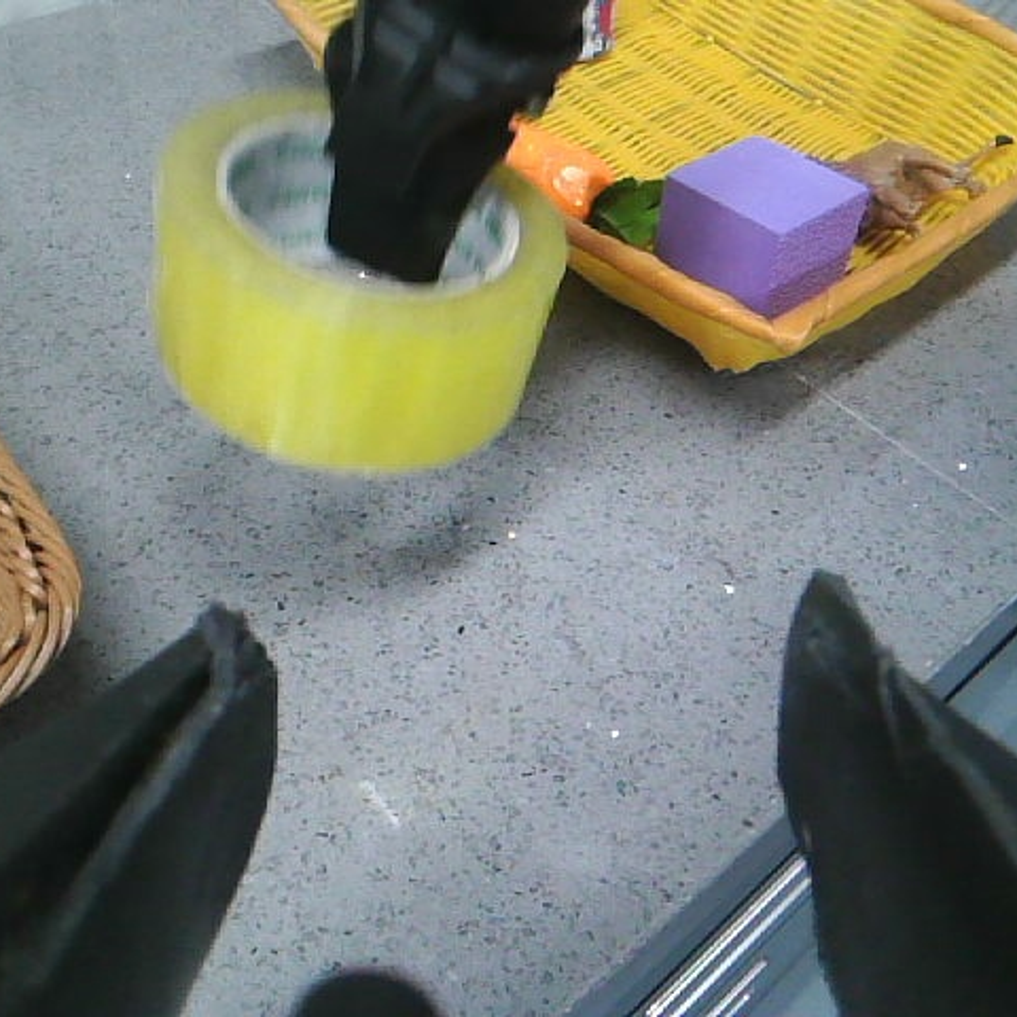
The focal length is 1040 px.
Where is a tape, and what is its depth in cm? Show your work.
Location: (329, 365)
Edges: (157, 228), (535, 354)
Size in the image = √((535 - 157)² + (354 - 228)²) = 398 px
Real size ≈ 10.3 cm
Depth = focal length × real size / size in the image = 1040 × 10.3 / 398 = 26.9 cm
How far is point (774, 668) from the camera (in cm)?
34.7
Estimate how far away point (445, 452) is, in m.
0.288
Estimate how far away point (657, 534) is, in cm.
38.4
